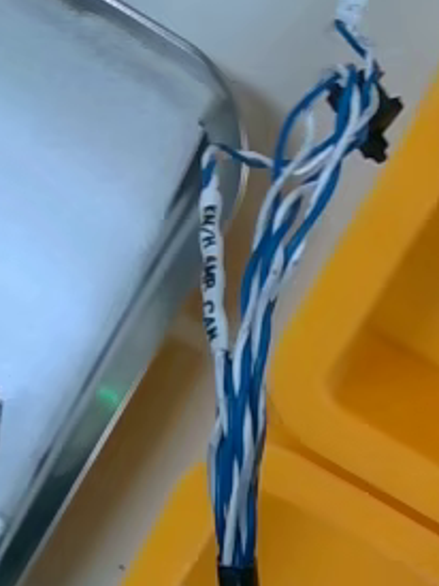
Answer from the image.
What's the depth of the metal tray at pixel column 163, row 310 in this frame?
A: 26.8 cm
B: 247.1 cm
C: 56.2 cm
D: 117.9 cm
A
Which of point column 109, row 165 or point column 310, row 480 is the shorter distance from the camera?
A: point column 310, row 480
B: point column 109, row 165
A
Could you estimate how far point column 418, row 416 is from the camera?
A: 109.9 cm
B: 66.9 cm
C: 40.8 cm
D: 24.8 cm
D
